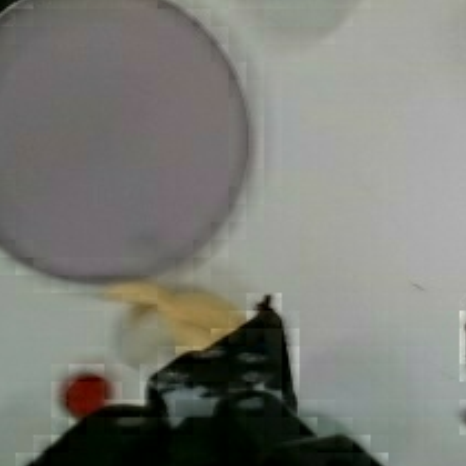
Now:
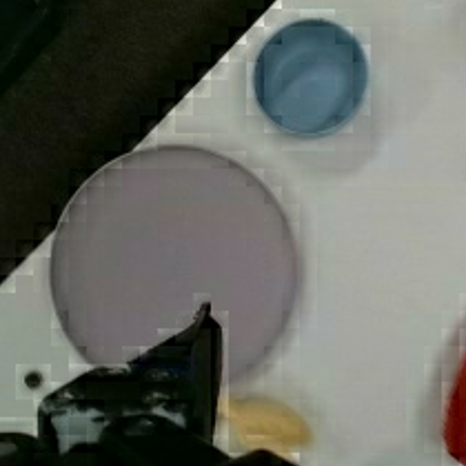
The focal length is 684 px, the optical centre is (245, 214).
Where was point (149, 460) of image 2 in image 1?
on the gripper
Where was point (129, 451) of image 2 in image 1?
on the gripper
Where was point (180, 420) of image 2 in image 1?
on the gripper
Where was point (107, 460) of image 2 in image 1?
on the gripper
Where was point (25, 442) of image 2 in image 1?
on the gripper
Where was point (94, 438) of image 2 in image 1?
on the gripper
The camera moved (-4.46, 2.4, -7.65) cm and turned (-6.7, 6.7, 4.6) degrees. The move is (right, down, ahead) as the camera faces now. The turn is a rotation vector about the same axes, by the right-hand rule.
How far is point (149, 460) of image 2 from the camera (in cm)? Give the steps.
In image 1: it moves with the camera, so can't triangulate
Depth ~ 9.4 cm
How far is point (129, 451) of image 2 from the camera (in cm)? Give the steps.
In image 1: it moves with the camera, so can't triangulate
Depth ~ 9.6 cm
